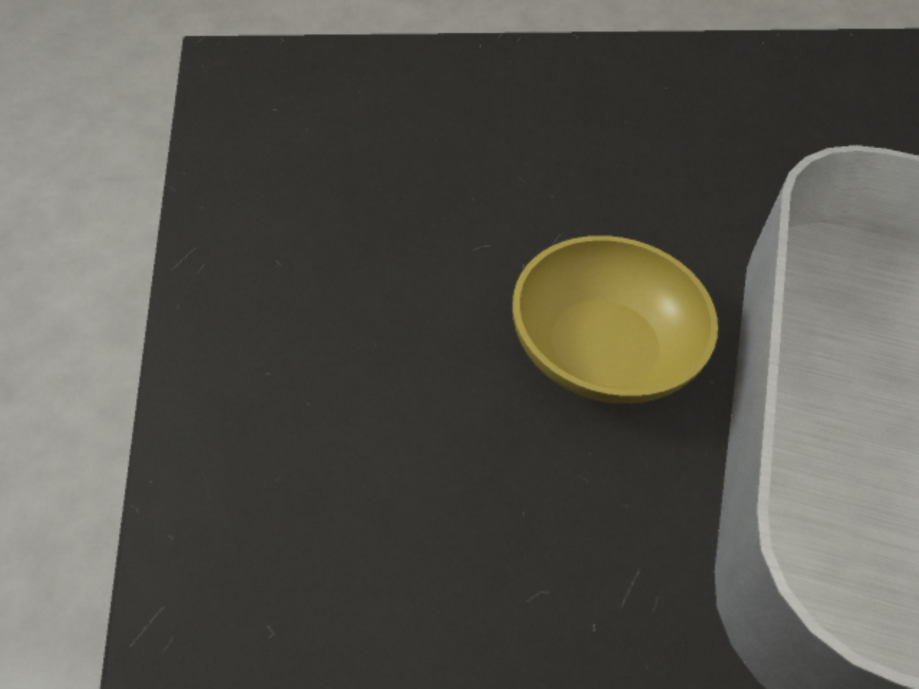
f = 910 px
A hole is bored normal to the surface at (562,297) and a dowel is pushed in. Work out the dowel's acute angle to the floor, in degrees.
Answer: Approximately 55 degrees.
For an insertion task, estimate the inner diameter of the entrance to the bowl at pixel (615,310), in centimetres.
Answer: Approximately 9.2 centimeters.
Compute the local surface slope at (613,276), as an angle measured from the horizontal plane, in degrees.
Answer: Approximately 43 degrees.
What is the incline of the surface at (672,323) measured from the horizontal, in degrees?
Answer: Approximately 38 degrees.
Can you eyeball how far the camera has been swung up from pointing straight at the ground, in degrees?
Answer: Approximately 37 degrees.
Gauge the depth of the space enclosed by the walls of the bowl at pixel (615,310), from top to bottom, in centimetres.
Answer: Approximately 2.5 centimeters.
